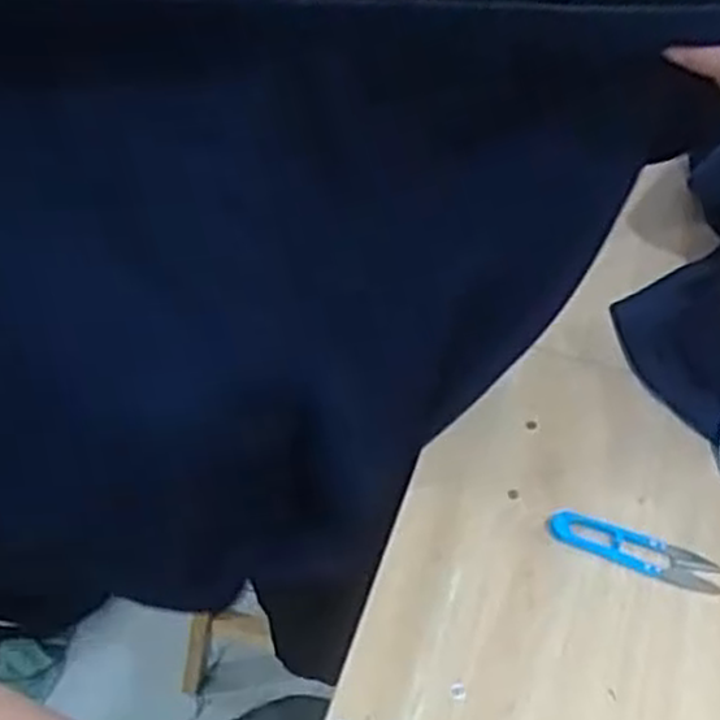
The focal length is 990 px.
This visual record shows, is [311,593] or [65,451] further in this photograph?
[311,593]

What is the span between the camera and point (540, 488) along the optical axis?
68.3 cm

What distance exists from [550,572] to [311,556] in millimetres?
186

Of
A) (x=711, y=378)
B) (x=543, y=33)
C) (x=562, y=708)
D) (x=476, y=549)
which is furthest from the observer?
(x=711, y=378)

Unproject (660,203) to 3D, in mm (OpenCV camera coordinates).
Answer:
(278, -143, 920)

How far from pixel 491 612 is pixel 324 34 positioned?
355 mm

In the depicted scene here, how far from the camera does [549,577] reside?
638mm

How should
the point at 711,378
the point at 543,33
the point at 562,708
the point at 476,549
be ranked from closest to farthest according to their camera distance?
the point at 543,33, the point at 562,708, the point at 476,549, the point at 711,378

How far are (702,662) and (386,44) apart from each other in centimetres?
41.0

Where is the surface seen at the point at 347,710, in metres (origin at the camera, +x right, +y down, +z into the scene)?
(-0.007, 0.206, 0.569)

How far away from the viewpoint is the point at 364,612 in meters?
0.609

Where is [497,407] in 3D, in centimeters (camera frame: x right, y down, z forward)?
(10.1, 3.6, 72.4)

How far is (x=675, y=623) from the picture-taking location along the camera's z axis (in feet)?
2.026

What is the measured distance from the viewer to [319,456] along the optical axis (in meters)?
0.677

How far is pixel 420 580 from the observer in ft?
2.049

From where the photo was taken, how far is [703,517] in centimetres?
67.1

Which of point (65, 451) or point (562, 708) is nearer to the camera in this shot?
point (562, 708)

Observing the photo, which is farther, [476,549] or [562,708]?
[476,549]

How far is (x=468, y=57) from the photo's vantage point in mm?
487

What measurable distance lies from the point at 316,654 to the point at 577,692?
25.1 cm

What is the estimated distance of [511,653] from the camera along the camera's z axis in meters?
0.596

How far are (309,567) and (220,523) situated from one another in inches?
3.03

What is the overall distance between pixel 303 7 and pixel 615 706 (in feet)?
1.386
